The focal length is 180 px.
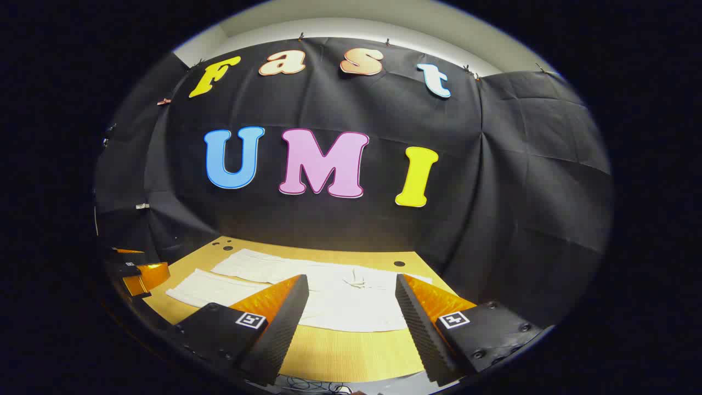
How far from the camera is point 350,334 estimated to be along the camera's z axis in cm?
31.6

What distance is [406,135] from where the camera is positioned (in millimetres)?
652

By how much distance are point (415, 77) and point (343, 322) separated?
1.05 m

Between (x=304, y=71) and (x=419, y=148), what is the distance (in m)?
0.62

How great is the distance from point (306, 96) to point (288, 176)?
381 mm

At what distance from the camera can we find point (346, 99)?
57.8 cm

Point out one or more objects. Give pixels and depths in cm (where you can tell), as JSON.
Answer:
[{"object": "table", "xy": [340, 351]}, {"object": "trousers", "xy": [334, 296], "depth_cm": 47.7}]

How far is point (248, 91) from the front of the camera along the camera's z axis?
50.3 cm

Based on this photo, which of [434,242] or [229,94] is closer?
[229,94]

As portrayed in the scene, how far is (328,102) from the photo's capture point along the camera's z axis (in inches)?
22.66

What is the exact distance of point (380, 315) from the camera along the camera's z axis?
393mm

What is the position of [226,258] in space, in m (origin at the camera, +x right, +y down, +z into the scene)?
(-0.536, 0.272, 0.572)

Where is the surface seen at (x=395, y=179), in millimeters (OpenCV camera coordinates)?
(185, -109, 720)

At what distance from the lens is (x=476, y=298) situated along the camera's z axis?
69.8 centimetres

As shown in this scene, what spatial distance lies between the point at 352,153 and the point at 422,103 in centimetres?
40.5

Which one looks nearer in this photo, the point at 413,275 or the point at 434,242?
the point at 413,275

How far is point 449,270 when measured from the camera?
0.89 metres
